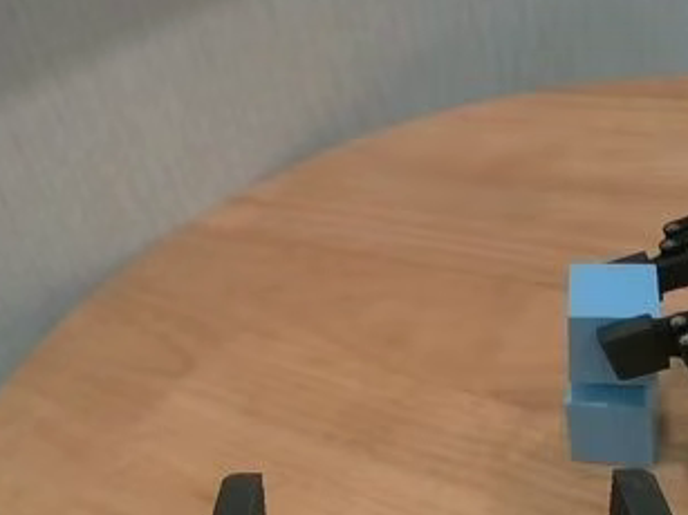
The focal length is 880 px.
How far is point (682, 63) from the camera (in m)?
0.885
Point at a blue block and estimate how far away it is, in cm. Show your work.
Pixel: (608, 415)
Edge pixels: (565, 422), (655, 422)
Size in the image = 655 - 565 = 90 px
Physical size ≈ 3.1 cm
Distance from the camera = focal length * physical size / size in the image = 880 * 3.1 / 90 = 30.3 cm
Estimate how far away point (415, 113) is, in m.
0.657
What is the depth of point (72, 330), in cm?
48.1
